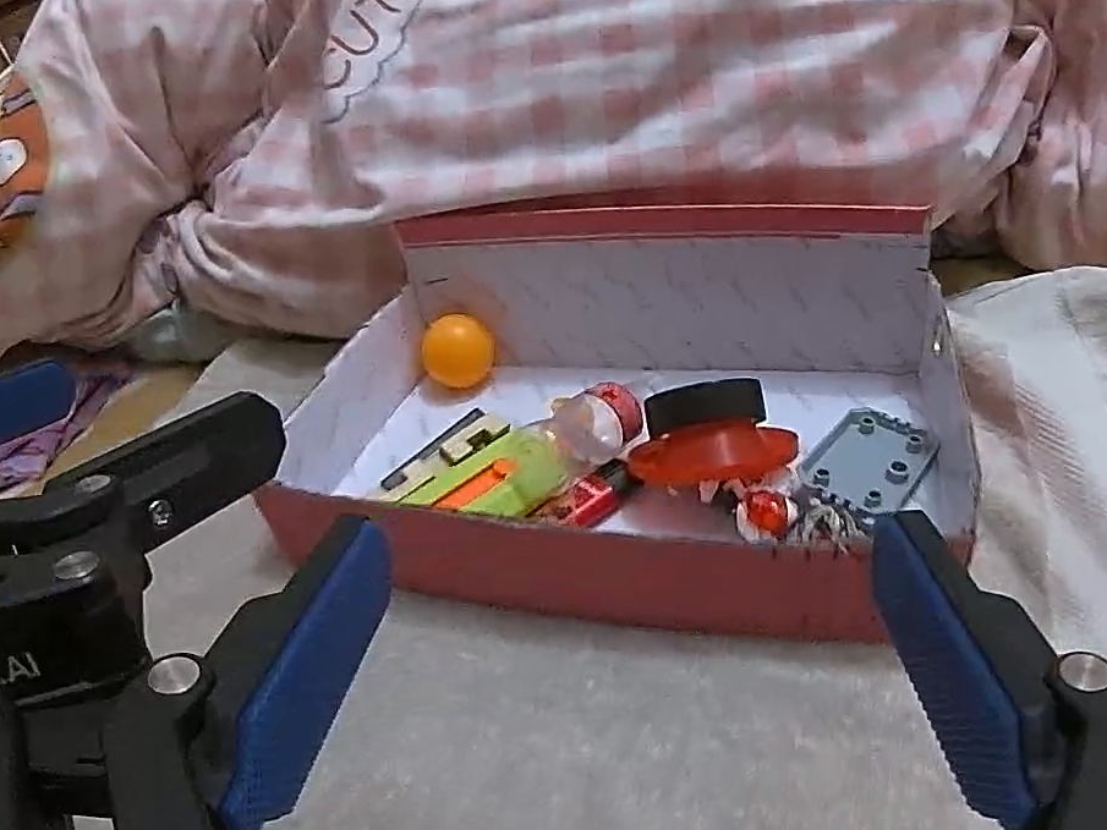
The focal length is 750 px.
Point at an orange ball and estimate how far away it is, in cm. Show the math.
Position in the image: (460, 351)
Opposite edges: (458, 313), (458, 389)
Apparent size = 389 - 313 = 76 px
Physical size ≈ 4.0 cm
Distance from the camera = focal length × physical size / apparent size = 750 × 4.0 / 76 = 39.5 cm
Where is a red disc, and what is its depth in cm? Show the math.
Position in the image: (725, 450)
Opposite edges: (628, 460), (799, 444)
Apparent size = √((799 - 628)² + (460 - 444)²) = 172 px
Physical size ≈ 6.9 cm
Distance from the camera = focal length × physical size / apparent size = 750 × 6.9 / 172 = 30.1 cm
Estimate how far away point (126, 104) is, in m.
0.428
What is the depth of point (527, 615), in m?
0.264
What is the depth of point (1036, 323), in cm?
34.9
